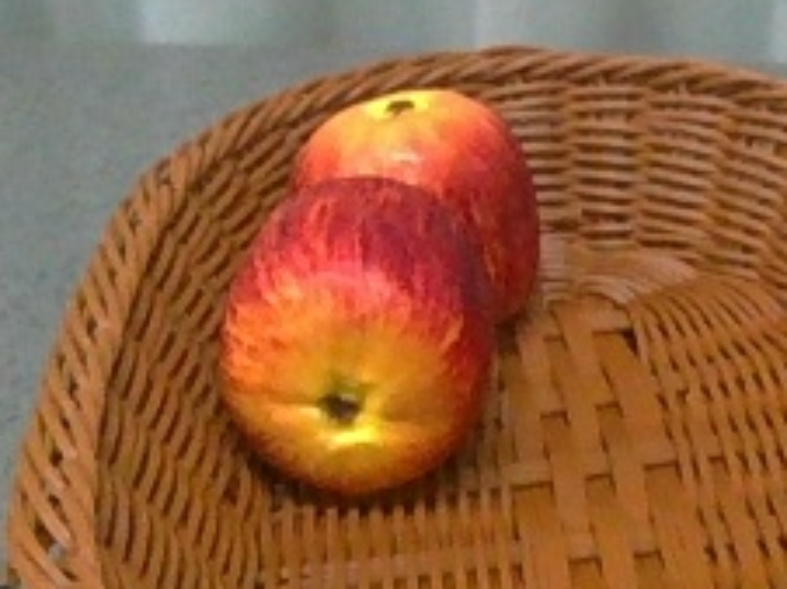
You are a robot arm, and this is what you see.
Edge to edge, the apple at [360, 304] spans 63 mm.
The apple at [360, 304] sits 310 mm from the camera.
